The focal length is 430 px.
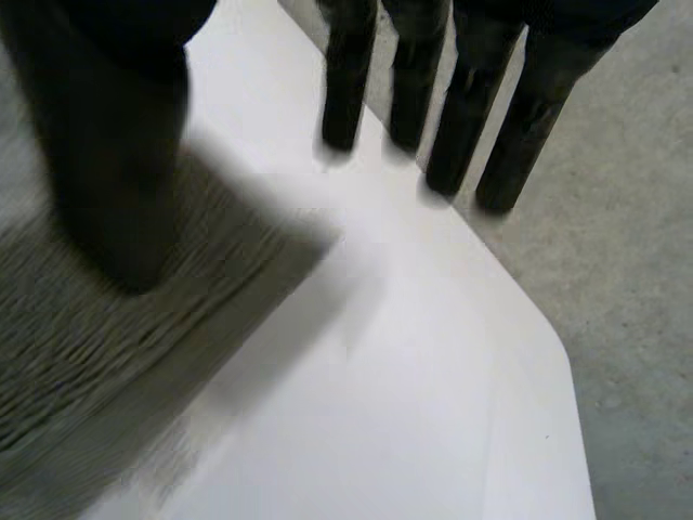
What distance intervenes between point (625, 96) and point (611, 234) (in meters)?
0.15

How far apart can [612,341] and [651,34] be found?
0.34 metres

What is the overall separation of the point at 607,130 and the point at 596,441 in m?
0.41

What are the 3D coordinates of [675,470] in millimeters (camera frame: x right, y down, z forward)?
(428, 276, 545)

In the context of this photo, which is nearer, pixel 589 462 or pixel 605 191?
pixel 605 191

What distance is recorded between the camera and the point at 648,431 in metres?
0.54

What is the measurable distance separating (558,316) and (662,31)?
31.7 centimetres

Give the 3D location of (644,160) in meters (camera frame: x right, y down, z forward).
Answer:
(0.313, -0.099, 0.438)

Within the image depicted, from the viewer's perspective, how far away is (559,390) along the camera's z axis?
0.41 metres

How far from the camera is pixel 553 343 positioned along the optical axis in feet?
1.61

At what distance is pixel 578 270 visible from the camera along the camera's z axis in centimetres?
50.1

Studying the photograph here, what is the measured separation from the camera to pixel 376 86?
1.664 feet

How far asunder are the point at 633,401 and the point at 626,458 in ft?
0.31

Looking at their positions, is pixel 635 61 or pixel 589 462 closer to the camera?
pixel 635 61

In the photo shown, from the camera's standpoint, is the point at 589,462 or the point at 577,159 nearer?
the point at 577,159

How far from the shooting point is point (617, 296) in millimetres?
495

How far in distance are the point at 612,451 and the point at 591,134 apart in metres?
0.42

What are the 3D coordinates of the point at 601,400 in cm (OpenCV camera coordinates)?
(33.6, 18.7, 54.8)

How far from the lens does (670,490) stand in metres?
0.56

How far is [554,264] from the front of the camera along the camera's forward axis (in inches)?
20.04

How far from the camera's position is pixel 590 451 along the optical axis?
22.81 inches
